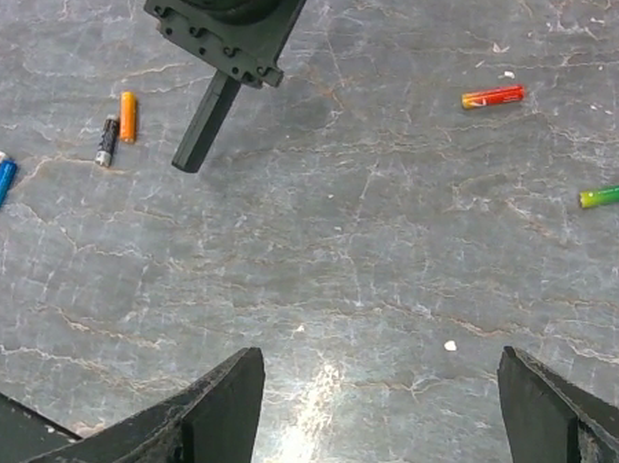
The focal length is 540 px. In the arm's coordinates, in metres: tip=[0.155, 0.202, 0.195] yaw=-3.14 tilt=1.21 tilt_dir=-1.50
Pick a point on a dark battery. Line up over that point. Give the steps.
Dark battery: pixel (107, 140)
Spot straight below the gripper: (437, 423)
Error right in the picture: about -0.249 m
Error up in the picture: about 0.220 m
Picture right, in the arm's axes = (cos(yaw), sin(yaw)) = (cos(-3.14), sin(-3.14)) = (-1.000, -0.002)
Picture up, in the arm's axes = (-sin(yaw), cos(yaw)) = (0.002, -1.000)
Move = error right * picture right + error up * picture up = -0.249 * (-1.000, -0.002) + 0.220 * (0.002, -1.000) = (0.249, -0.220) m
Target = tip + move = (0.155, 0.202) + (0.249, -0.220) = (0.404, -0.018) m
Distance to move = sqrt(0.249^2 + (-0.220)^2) = 0.332 m
Lined up already (within 0.02 m)? 0.332 >= 0.02, so no
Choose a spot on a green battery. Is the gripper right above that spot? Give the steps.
Green battery: pixel (615, 193)
Spot straight below the gripper: (437, 423)
Error right in the picture: about 0.119 m
Error up in the picture: about 0.138 m
Picture right, in the arm's axes = (cos(yaw), sin(yaw)) = (cos(-3.14), sin(-3.14)) = (-1.000, -0.002)
Picture up, in the arm's axes = (-sin(yaw), cos(yaw)) = (0.002, -1.000)
Move = error right * picture right + error up * picture up = 0.119 * (-1.000, -0.002) + 0.138 * (0.002, -1.000) = (-0.119, -0.138) m
Target = tip + move = (0.155, 0.202) + (-0.119, -0.138) = (0.036, 0.064) m
Distance to move = sqrt((-0.119)^2 + (-0.138)^2) = 0.182 m
Lined up (within 0.02 m)? 0.182 >= 0.02, so no
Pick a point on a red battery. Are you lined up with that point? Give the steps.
Red battery: pixel (493, 96)
Spot straight below the gripper: (437, 423)
Error right in the picture: about 0.048 m
Error up in the picture: about 0.219 m
Picture right, in the arm's axes = (cos(yaw), sin(yaw)) = (cos(-3.14), sin(-3.14)) = (-1.000, -0.002)
Picture up, in the arm's axes = (-sin(yaw), cos(yaw)) = (0.002, -1.000)
Move = error right * picture right + error up * picture up = 0.048 * (-1.000, -0.002) + 0.219 * (0.002, -1.000) = (-0.048, -0.219) m
Target = tip + move = (0.155, 0.202) + (-0.048, -0.219) = (0.107, -0.017) m
Distance to move = sqrt((-0.048)^2 + (-0.219)^2) = 0.224 m
Lined up (within 0.02 m)? 0.224 >= 0.02, so no
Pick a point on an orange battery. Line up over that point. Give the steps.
Orange battery: pixel (127, 114)
Spot straight below the gripper: (437, 423)
Error right in the picture: about -0.234 m
Error up in the picture: about 0.241 m
Picture right, in the arm's axes = (cos(yaw), sin(yaw)) = (cos(-3.14), sin(-3.14)) = (-1.000, -0.002)
Picture up, in the arm's axes = (-sin(yaw), cos(yaw)) = (0.002, -1.000)
Move = error right * picture right + error up * picture up = -0.234 * (-1.000, -0.002) + 0.241 * (0.002, -1.000) = (0.234, -0.241) m
Target = tip + move = (0.155, 0.202) + (0.234, -0.241) = (0.389, -0.039) m
Distance to move = sqrt(0.234^2 + (-0.241)^2) = 0.336 m
Lined up already (within 0.02 m)? 0.336 >= 0.02, so no
